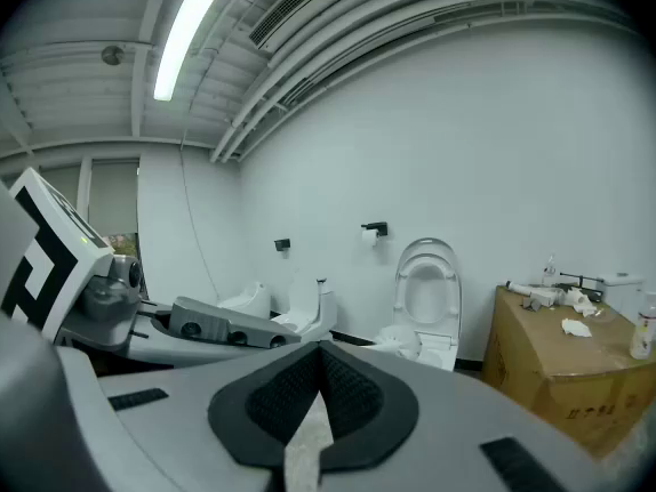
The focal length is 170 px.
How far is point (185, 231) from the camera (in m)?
2.11
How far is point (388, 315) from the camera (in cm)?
132.3
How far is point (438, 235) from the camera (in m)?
1.00
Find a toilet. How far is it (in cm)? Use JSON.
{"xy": [311, 316], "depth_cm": 135.2}
